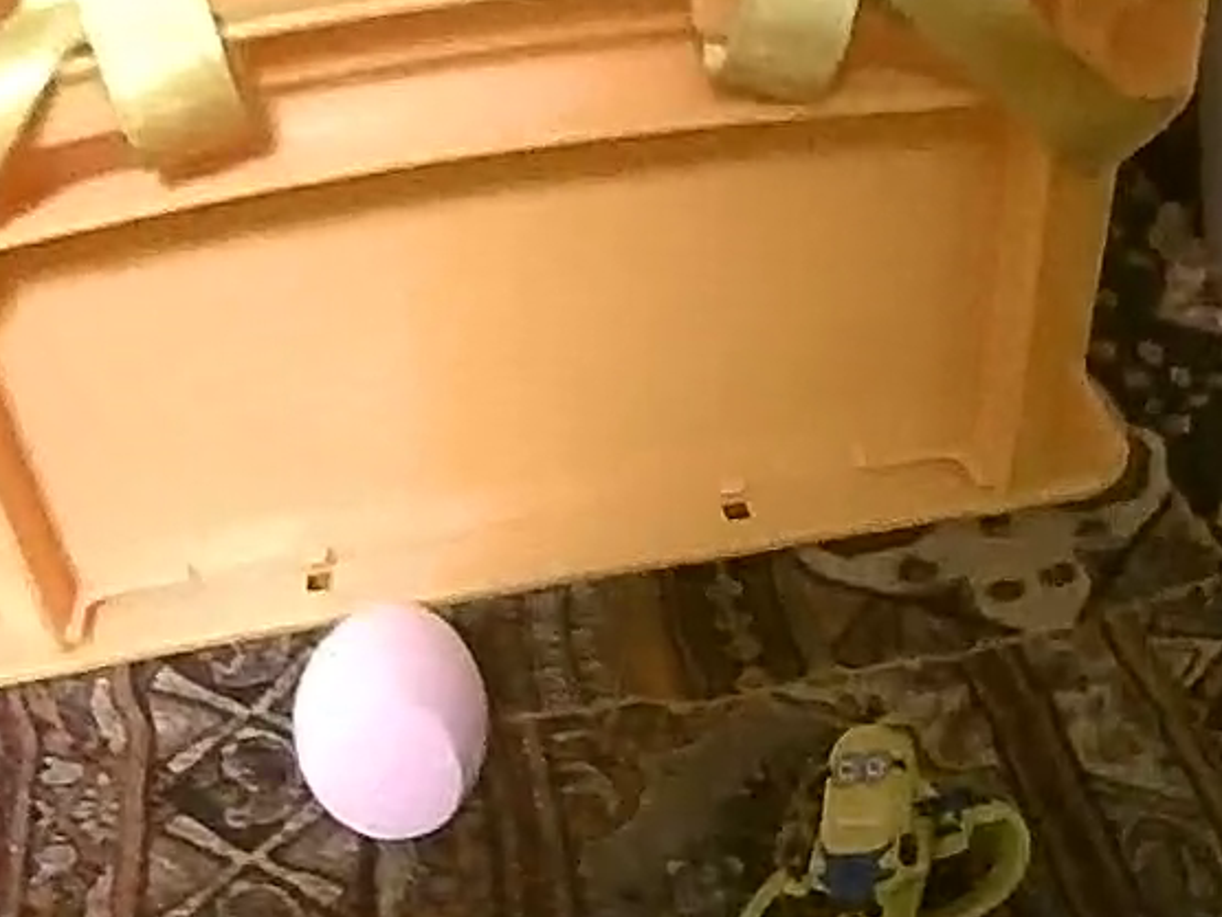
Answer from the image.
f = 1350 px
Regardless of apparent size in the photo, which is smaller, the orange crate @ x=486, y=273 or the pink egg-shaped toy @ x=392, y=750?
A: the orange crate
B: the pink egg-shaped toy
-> B
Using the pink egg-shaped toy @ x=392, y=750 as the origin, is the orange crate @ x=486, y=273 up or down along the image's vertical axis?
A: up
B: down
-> A
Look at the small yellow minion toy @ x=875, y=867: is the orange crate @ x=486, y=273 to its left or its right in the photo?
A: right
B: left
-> B
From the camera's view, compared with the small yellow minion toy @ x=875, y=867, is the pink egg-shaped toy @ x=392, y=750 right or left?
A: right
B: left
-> B
